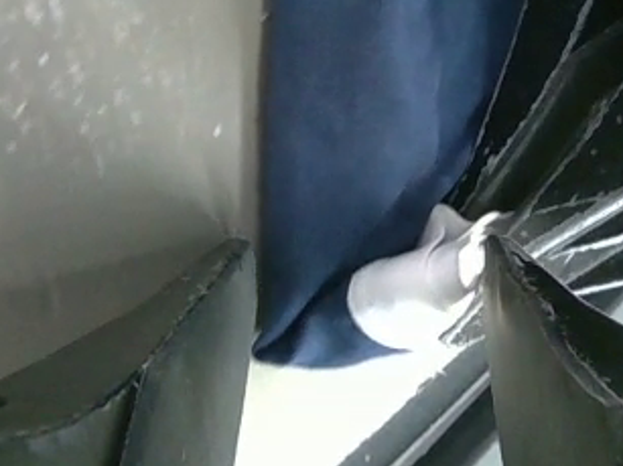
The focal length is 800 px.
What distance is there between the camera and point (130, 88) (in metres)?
0.128

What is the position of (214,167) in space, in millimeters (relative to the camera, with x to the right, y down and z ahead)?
(-18, -12, 145)

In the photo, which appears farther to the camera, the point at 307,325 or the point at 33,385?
the point at 307,325

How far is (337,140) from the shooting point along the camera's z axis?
0.147 meters

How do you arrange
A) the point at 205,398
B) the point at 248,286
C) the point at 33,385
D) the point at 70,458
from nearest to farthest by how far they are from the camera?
the point at 70,458, the point at 33,385, the point at 205,398, the point at 248,286

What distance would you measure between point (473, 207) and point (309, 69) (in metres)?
0.047

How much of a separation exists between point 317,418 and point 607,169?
8.7 cm

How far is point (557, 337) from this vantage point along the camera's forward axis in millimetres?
96

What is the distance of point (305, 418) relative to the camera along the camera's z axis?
0.181 meters

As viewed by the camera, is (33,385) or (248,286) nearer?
(33,385)

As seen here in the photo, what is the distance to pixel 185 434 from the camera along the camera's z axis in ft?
0.329

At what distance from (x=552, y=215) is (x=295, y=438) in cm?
7.5

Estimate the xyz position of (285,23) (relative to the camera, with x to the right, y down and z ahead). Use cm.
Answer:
(-0.5, -3.9, 14.4)

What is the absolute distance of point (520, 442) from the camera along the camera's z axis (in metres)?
0.112

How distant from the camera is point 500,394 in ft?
0.415

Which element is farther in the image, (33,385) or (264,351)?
(264,351)

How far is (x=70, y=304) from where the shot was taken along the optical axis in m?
0.131

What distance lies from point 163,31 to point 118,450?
0.250 ft

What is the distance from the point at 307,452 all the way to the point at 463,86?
0.293ft

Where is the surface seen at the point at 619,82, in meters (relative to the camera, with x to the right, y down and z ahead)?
(0.058, -0.029, 0.145)

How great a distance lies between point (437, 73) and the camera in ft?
0.503

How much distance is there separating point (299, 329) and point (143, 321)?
0.057 m

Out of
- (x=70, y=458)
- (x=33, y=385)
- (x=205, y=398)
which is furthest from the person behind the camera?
(x=205, y=398)
